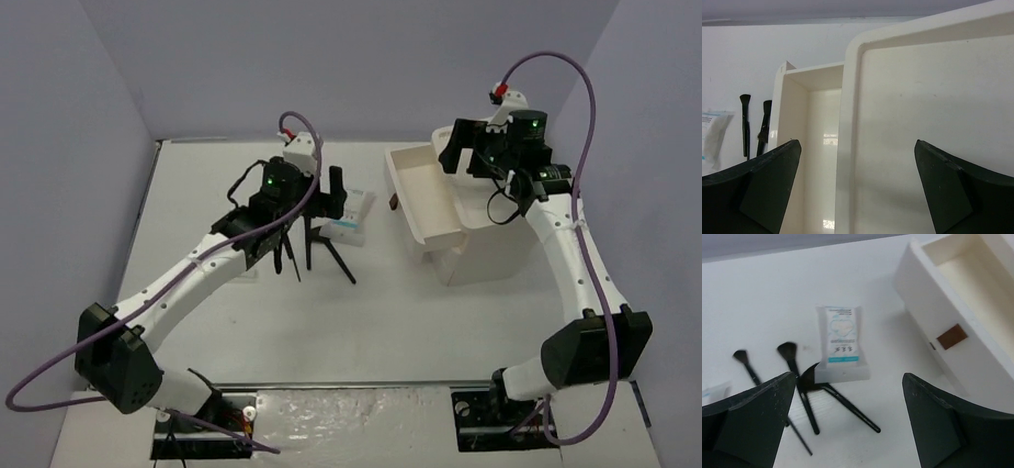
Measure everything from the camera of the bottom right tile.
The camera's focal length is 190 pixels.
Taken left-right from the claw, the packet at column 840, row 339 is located 27mm to the left.
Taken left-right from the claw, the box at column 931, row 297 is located 101mm to the right.
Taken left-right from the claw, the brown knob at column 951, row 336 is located 127mm to the right.
